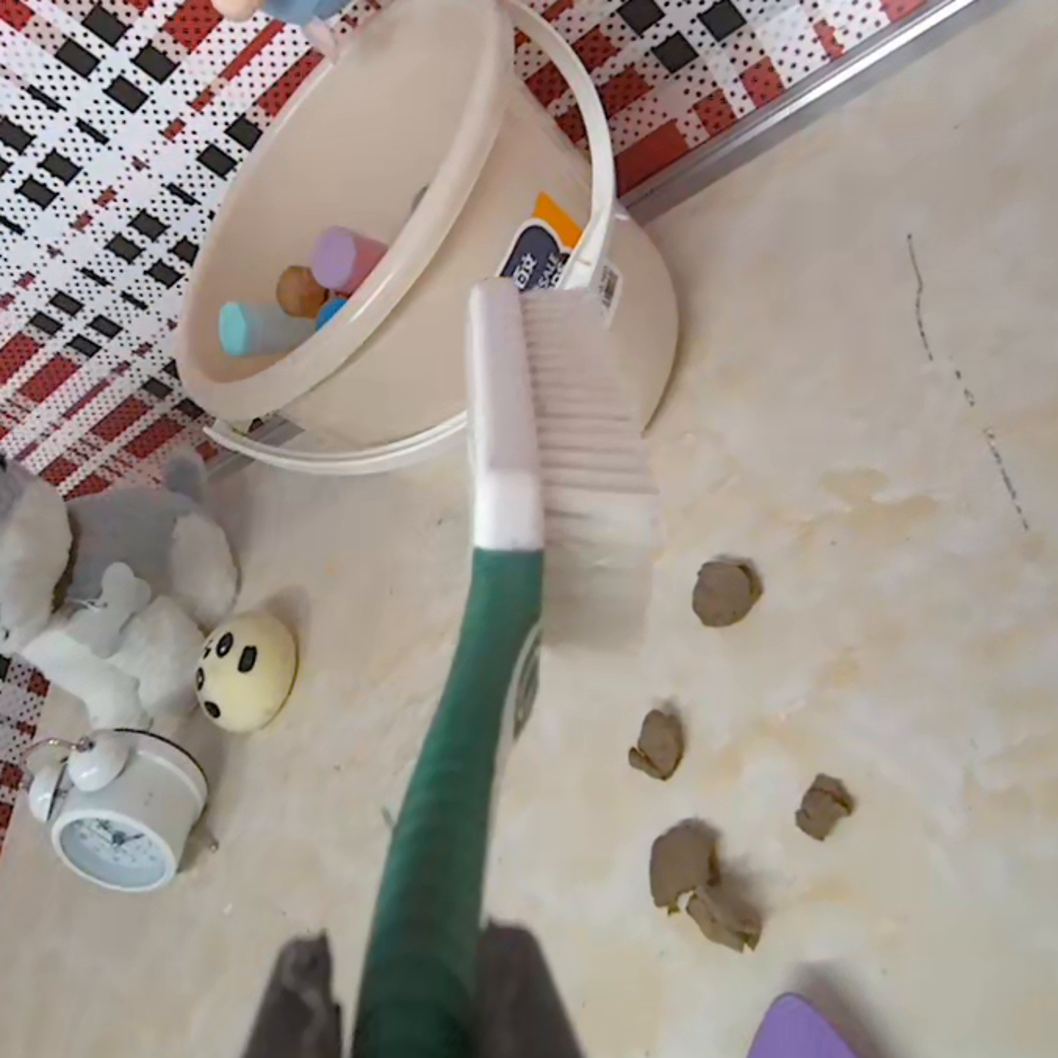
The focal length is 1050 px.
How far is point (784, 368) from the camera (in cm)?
47.8
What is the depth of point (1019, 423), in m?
0.386
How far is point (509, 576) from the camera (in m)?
0.145
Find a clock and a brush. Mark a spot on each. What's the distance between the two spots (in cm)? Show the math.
Clock: pixel (122, 794), depth ~ 59.2 cm
Brush: pixel (561, 467), depth ~ 16.3 cm
Difference across the image ~ 26.1 cm
Depth difference = 59.2 - 16.3 = 42.9 cm
Distance = sqrt(difference across the image**2 + depth difference**2) = sqrt(26.1**2 + 42.9**2) = 50.2 cm
